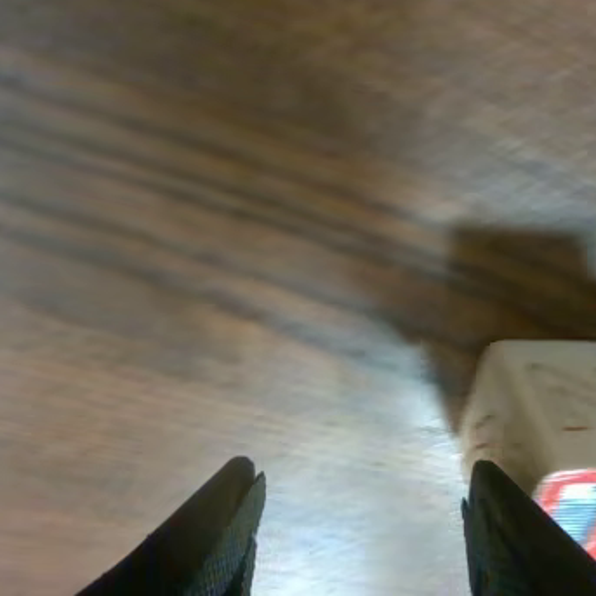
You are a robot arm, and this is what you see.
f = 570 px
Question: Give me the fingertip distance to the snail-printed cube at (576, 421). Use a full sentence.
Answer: The snail-printed cube at (576, 421) lies roughly 1.5 in from the fingertips.

